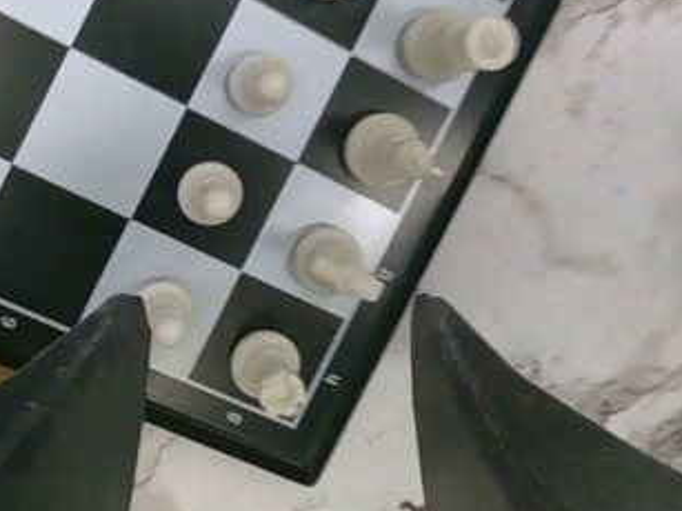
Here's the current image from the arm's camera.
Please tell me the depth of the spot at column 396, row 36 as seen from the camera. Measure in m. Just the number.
0.248
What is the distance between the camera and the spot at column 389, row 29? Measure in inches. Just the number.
9.7
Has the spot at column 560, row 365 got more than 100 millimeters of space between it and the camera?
yes
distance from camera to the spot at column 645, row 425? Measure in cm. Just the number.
31.1
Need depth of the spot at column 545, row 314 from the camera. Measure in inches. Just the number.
11.6
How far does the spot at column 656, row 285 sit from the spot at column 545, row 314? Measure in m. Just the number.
0.038
